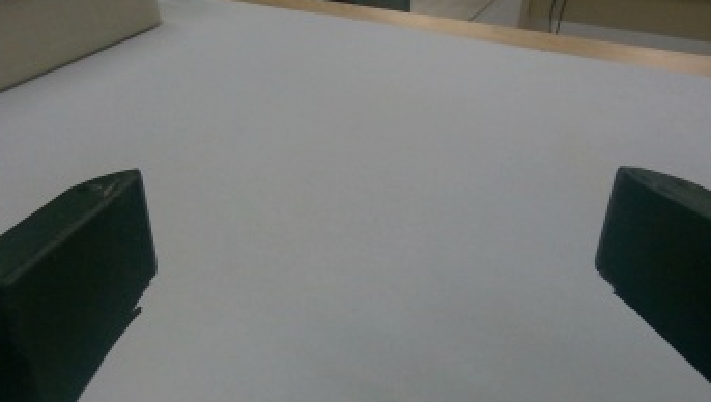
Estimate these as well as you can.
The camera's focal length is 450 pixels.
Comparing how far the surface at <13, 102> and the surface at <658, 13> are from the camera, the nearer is the surface at <13, 102>.
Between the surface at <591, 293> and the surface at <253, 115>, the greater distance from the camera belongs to the surface at <253, 115>.
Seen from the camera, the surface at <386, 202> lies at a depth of 0.260 metres.
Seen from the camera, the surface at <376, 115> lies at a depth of 0.337 metres.
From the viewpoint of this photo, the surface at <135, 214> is 0.081 metres away.
